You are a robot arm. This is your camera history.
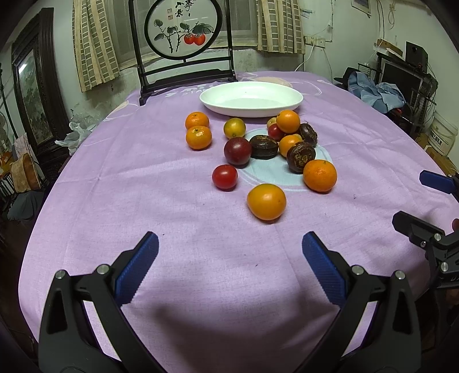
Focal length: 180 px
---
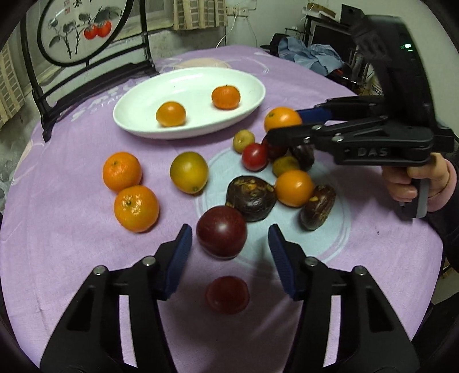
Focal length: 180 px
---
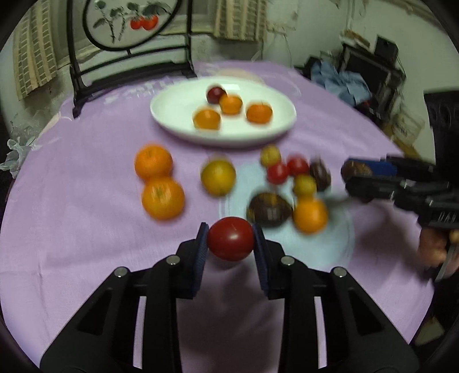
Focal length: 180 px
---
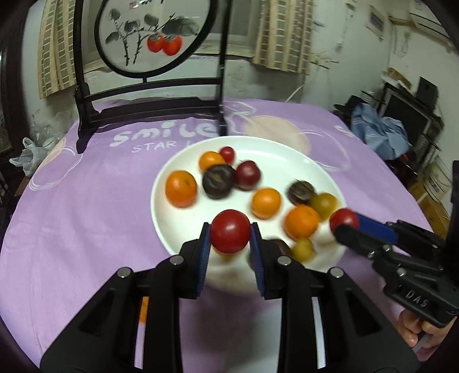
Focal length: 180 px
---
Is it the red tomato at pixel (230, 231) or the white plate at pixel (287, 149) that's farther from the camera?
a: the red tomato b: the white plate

b

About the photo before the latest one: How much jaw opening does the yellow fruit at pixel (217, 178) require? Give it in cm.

4 cm

